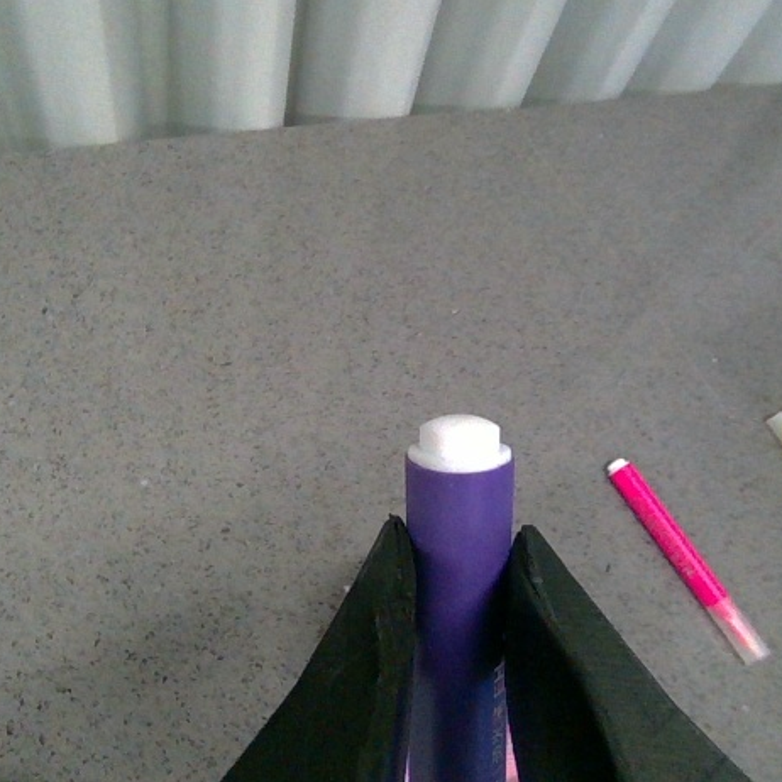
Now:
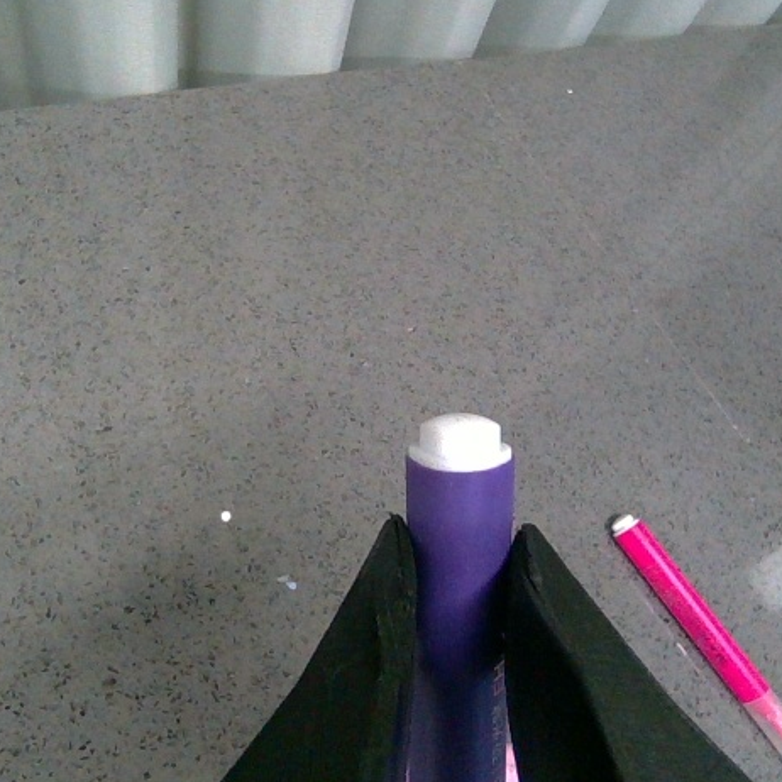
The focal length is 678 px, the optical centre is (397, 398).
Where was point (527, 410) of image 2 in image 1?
[545, 377]
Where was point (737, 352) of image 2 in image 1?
[730, 349]
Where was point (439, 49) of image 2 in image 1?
[492, 99]
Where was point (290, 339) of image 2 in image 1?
[360, 313]
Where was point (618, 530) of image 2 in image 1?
[612, 469]
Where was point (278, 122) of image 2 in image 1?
[358, 152]
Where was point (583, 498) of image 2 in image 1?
[586, 446]
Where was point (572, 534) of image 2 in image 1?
[576, 471]
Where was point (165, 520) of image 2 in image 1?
[262, 431]
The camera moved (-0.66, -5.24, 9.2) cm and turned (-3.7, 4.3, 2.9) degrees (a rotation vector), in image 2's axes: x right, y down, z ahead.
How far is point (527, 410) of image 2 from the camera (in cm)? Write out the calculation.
Match in image 1: (545, 377)
Lens distortion: small
Corrected for the turn = (545, 377) rotated by (3.7, -4.3, -2.9) degrees = (491, 327)
Disparity in y = 327 - 410 = -83 px
Pixels from centre = 327 - 398 = -71 px
Depth = (focal length × move down - pixels from centre × move ahead) / disparity = (678 × (-5.24) - (-71) × 9.2) / (-83) = (-3552.72 - (-653.2)) / (-83) = -2899.52 / (-83) = 34.9 cm
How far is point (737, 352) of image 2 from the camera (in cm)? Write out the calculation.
Match in image 1: (730, 349)
Lens distortion: small
Corrected for the turn = (730, 349) rotated by (3.7, -4.3, -2.9) degrees = (667, 292)
Disparity in x = 667 - 737 = -70 px
Pixels from centre = 667 - 397 = 270 px
Depth = (focal length × move right - pixels from centre × move ahead) / disparity = (678 × (-0.66) - 270 × 9.2) / (-70) = (-447.48 - 2484) / (-70) = -2931.48 / (-70) = 41.9 cm
